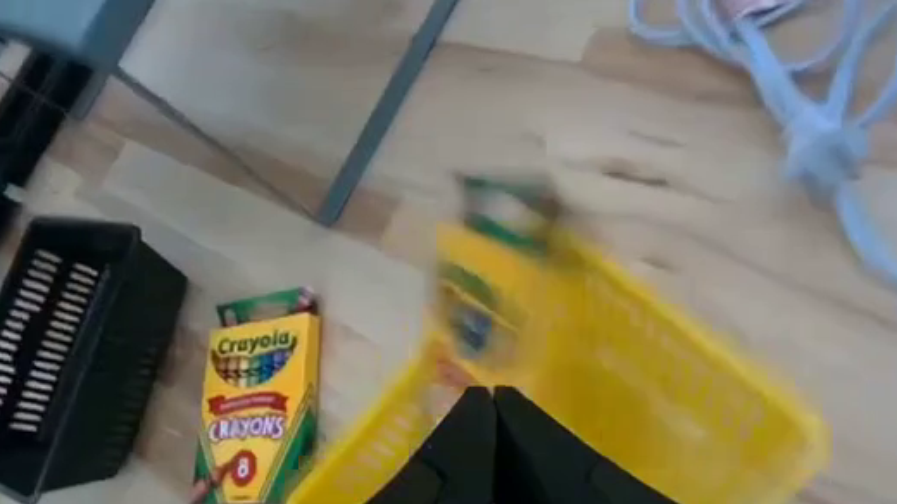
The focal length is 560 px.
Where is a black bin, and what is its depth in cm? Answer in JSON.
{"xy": [50, 399], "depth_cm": 37.4}
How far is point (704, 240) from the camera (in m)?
0.23
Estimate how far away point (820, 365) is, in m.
0.21
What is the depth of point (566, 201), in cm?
26.7
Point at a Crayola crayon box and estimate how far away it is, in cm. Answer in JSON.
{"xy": [257, 430], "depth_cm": 29.0}
